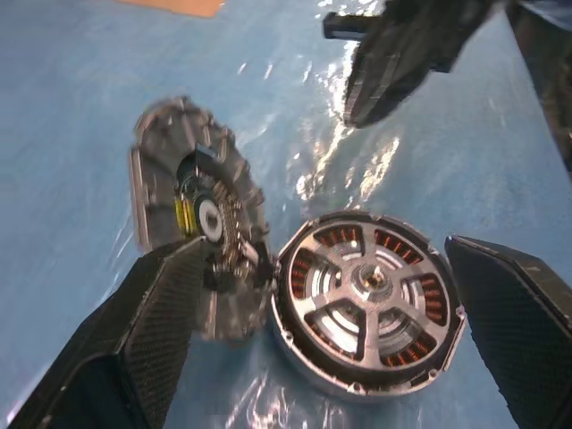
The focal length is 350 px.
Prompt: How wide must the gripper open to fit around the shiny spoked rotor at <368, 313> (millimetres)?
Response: Somewhere near 87 mm.

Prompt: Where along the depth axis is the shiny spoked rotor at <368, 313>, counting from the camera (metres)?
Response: About 0.166 m.

